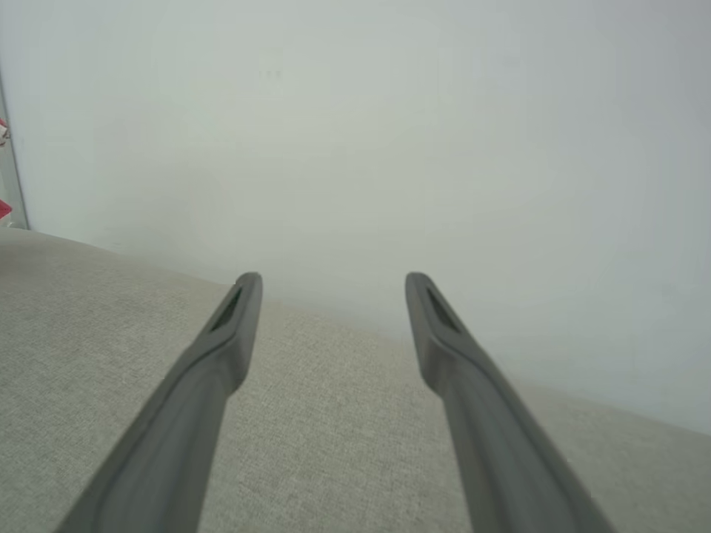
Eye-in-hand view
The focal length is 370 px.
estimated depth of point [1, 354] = 24cm
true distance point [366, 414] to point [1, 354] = 27cm
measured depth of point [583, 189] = 44cm
